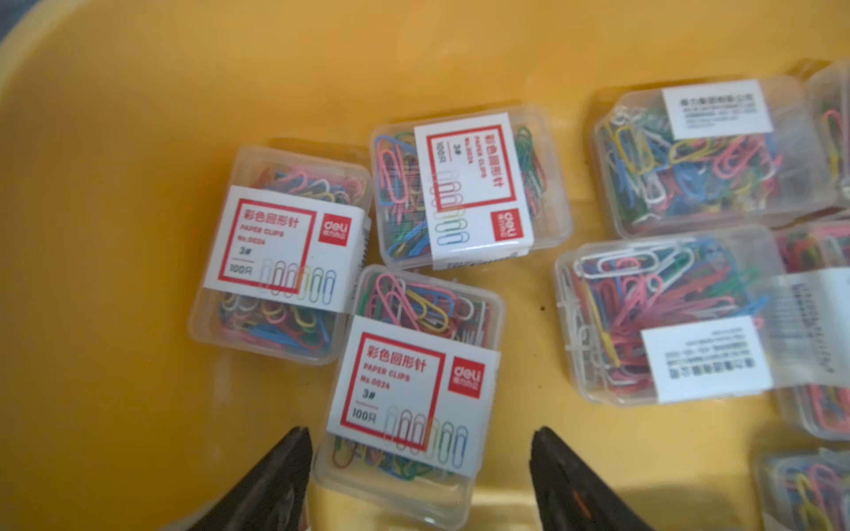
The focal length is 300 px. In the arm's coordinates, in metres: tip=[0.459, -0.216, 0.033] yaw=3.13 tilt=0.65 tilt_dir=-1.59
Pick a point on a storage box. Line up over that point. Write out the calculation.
Storage box: at (115, 138)
Where the gripper would land: (422, 436)
Gap right in the picture: about -0.087 m
Gap up in the picture: about 0.082 m
Picture right, in the arm's axes = (cos(yaw), sin(yaw)) = (cos(3.13), sin(3.13)) = (-1.000, 0.012)
Picture up, in the arm's axes = (-sin(yaw), cos(yaw)) = (-0.012, -1.000)
Move = gap right * picture right + gap up * picture up = -0.087 * (-1.000, 0.012) + 0.082 * (-0.012, -1.000) = (0.086, -0.083) m
New position = tip + move = (0.459, -0.216) + (0.086, -0.083) = (0.545, -0.299) m
Length of the move = sqrt(0.086^2 + (-0.083)^2) = 0.120 m
Lined up before the move (within 0.02 m)? 0.120 >= 0.02, so no
